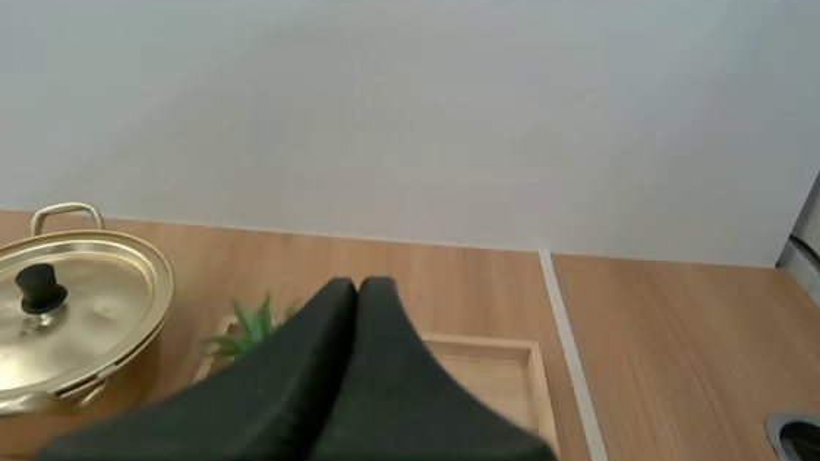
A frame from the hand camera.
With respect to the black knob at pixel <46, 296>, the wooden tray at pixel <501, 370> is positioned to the right in the frame.
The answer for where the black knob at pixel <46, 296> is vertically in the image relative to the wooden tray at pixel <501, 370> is up.
